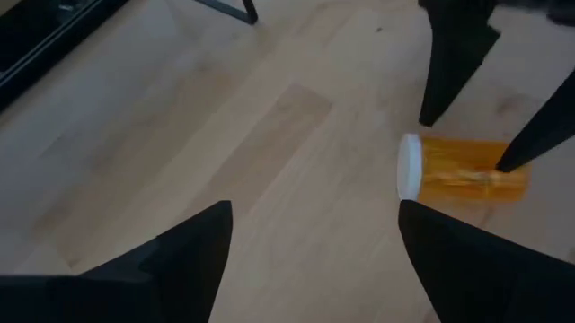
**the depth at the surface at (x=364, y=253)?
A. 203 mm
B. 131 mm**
A

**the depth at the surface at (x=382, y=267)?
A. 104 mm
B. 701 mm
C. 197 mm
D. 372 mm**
C

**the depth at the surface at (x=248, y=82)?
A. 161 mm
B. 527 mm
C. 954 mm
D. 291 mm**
D

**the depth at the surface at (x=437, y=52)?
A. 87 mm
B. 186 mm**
B

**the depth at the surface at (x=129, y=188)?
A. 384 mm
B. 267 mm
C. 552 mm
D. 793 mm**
B

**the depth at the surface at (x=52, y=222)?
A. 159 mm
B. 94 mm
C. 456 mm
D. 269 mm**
D

